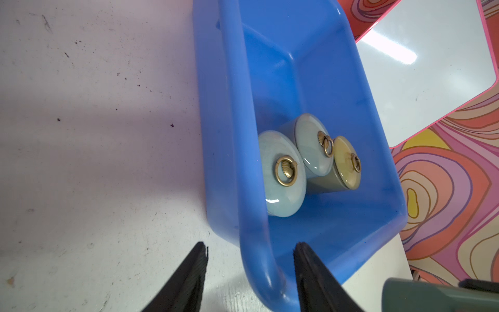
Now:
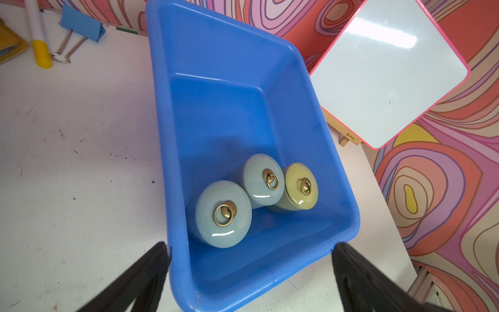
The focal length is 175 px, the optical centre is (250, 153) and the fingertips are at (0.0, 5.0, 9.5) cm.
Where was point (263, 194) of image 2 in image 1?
[313, 162]
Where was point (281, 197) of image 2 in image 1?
[330, 169]
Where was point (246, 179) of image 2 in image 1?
[298, 139]
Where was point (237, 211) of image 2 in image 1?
[298, 172]
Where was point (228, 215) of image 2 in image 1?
[290, 173]
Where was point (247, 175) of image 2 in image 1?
[299, 135]
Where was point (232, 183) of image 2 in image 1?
[287, 138]
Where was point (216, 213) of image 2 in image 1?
[277, 167]
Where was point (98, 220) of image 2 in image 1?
[94, 159]
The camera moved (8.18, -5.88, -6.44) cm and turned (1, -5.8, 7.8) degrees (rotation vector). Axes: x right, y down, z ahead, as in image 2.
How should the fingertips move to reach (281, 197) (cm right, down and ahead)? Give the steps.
In image 1: (330, 169)
Lens distortion: small
Corrected for the turn = (330, 169) rotated by (-1, 5.8, -7.8) degrees = (354, 160)
Disparity in x = 354 - 281 = 73 px
Pixels from centre = 354 - 250 = 104 px
Depth = (focal length * move right - pixels from centre * move ahead) / disparity = (175 * 8.18 - 104 * (-6.44)) / 73 = (1431.5 - (-669.76)) / 73 = 2101.26 / 73 = 28.8 cm
Right of the camera ≈ 5.1 cm
Down from the camera ≈ 6.8 cm
From the fingertips = (right, down, depth) - fingertips = (5.1, 6.8, 28.8) - (0.0, 5.0, 9.5) = (5.1, 1.8, 19.3) cm
Between the fingers? no
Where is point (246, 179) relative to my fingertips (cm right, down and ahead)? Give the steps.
In image 1: (298, 139)
Lens distortion: small
Corrected for the turn = (298, 139) rotated by (-1, 5.8, -7.8) degrees = (315, 134)
Disparity in x = 315 - 246 = 69 px
Pixels from centre = 315 - 250 = 65 px
Depth = (focal length * move right - pixels from centre * move ahead) / disparity = (175 * 8.18 - 65 * (-6.44)) / 69 = (1431.5 - (-418.6)) / 69 = 1850.1 / 69 = 26.8 cm
Right of the camera ≈ -0.6 cm
Down from the camera ≈ 3.7 cm
From the fingertips = (right, down, depth) - fingertips = (-0.6, 3.7, 26.8) - (0.0, 5.0, 9.5) = (-0.6, -1.3, 17.3) cm
Between the fingers? no
